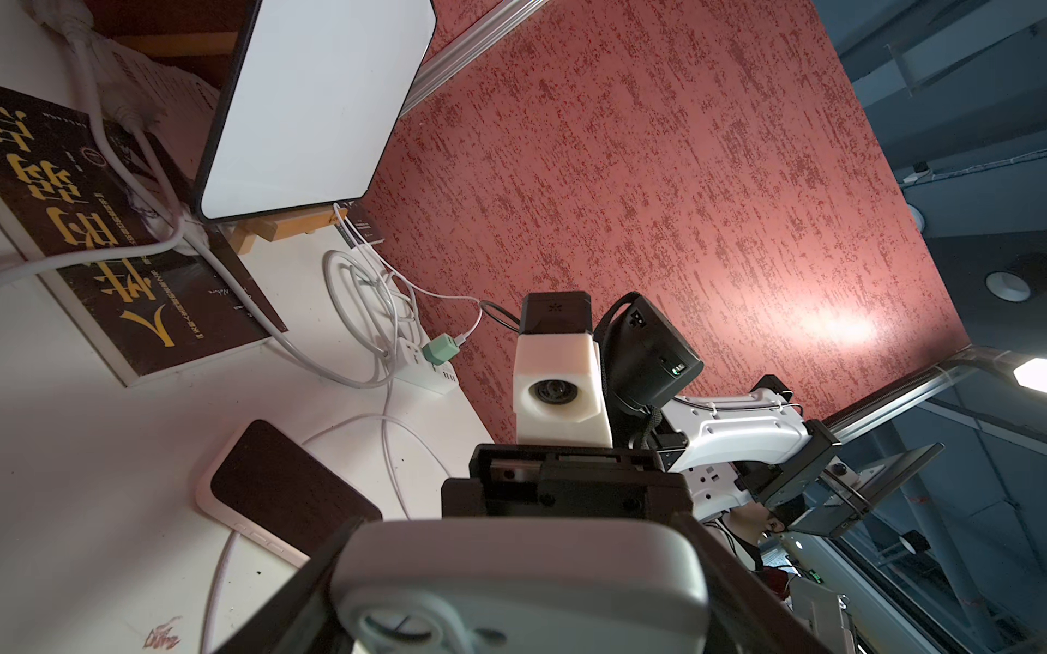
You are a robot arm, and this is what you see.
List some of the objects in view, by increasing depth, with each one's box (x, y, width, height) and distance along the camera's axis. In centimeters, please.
1. white tablet: [194, 0, 242, 222]; 34.0 cm
2. wooden stand: [228, 208, 111, 48]; 36.2 cm
3. white cable: [323, 251, 69, 108]; 54.0 cm
4. white power strip: [394, 337, 65, 58]; 54.5 cm
5. green plug: [422, 333, 38, 33]; 59.5 cm

